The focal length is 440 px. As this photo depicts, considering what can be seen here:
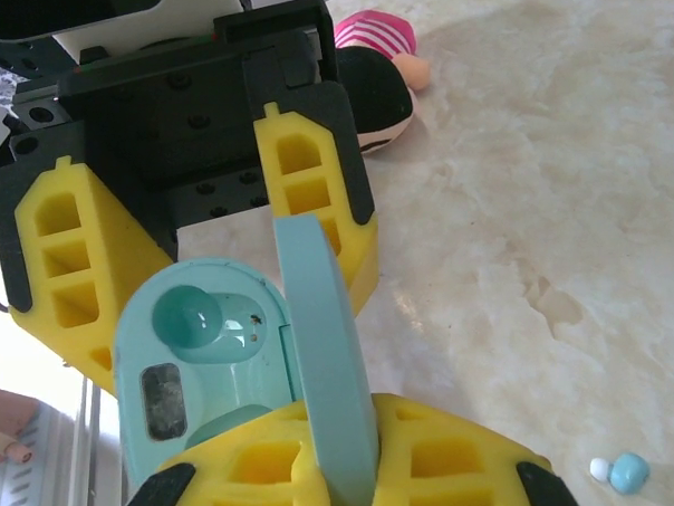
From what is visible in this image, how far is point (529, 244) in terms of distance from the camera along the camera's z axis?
32.2cm

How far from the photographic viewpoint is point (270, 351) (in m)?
0.095

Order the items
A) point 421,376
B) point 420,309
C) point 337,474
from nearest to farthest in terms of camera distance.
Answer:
1. point 337,474
2. point 421,376
3. point 420,309

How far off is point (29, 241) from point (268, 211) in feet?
1.042

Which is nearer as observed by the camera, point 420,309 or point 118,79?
point 118,79

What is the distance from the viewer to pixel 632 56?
382mm

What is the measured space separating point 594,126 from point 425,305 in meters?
0.208

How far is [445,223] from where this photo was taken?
35.5 centimetres

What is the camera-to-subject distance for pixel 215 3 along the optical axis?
0.419ft

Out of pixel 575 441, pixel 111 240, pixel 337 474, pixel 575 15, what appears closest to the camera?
pixel 337 474

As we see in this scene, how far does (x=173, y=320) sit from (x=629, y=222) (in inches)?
12.70

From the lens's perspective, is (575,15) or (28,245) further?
(575,15)

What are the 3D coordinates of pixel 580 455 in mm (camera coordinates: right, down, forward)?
(139, 115, 246)

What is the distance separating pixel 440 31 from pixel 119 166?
1.484 feet

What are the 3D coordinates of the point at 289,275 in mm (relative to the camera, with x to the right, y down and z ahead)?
(-7, 3, 67)

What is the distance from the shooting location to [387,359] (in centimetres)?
31.2

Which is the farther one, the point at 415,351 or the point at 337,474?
the point at 415,351

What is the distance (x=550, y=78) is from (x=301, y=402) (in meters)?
0.420

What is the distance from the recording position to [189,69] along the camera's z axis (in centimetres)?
12.3

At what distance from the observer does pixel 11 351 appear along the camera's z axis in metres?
0.438

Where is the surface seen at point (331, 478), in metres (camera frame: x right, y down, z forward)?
(-0.001, 0.032, 0.062)

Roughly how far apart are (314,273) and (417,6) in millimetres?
558

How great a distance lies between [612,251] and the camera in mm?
300
